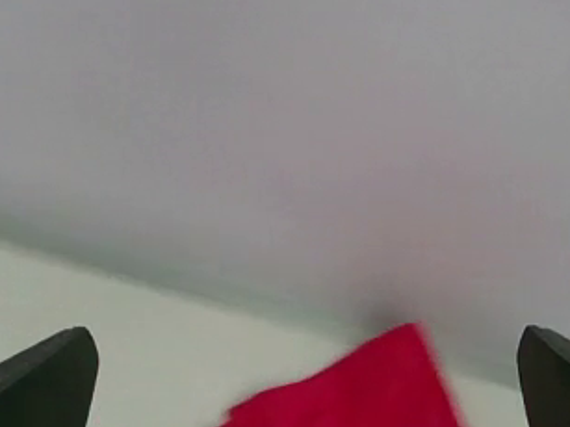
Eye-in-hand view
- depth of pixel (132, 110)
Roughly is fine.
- 55 cm
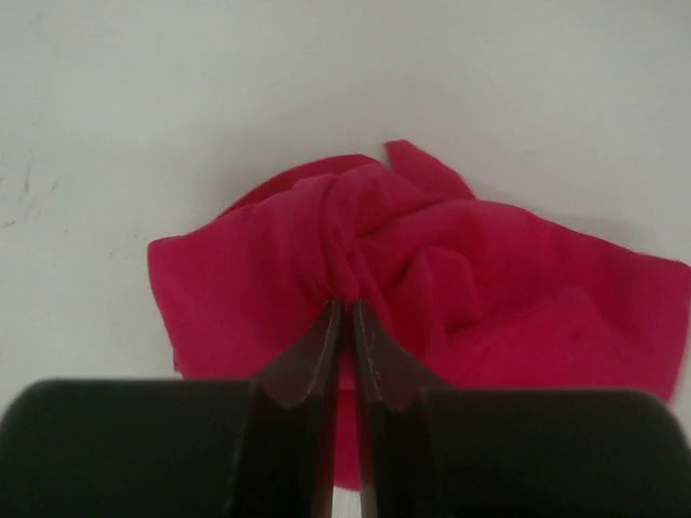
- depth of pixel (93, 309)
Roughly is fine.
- 28 cm
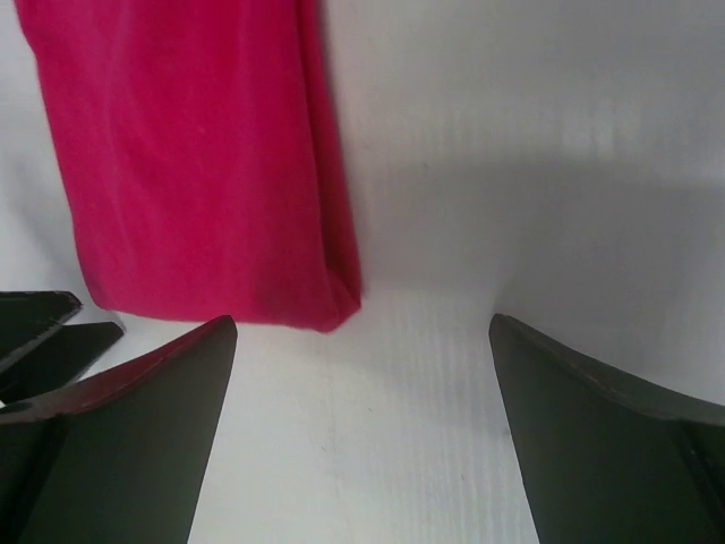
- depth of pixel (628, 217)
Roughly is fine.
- 12 cm
